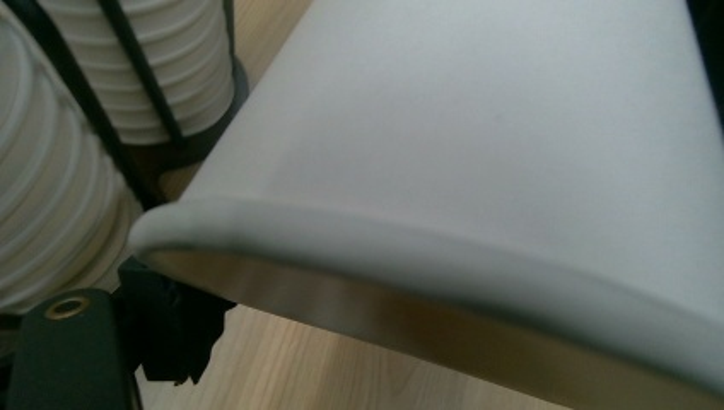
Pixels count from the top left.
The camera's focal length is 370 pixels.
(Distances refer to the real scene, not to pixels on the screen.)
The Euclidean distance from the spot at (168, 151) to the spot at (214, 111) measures 3 cm.
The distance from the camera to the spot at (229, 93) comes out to 22 cm.
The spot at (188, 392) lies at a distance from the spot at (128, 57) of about 15 cm.
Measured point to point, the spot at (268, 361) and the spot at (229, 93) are 15 cm apart.
